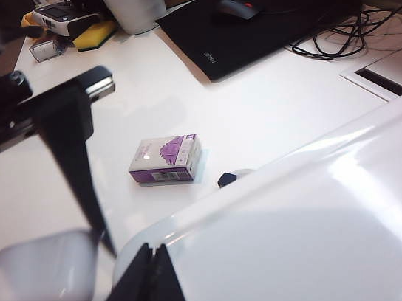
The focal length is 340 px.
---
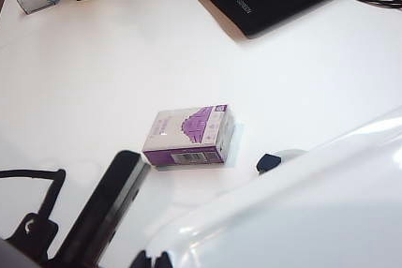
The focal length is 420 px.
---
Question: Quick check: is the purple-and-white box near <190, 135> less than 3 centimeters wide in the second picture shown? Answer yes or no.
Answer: no

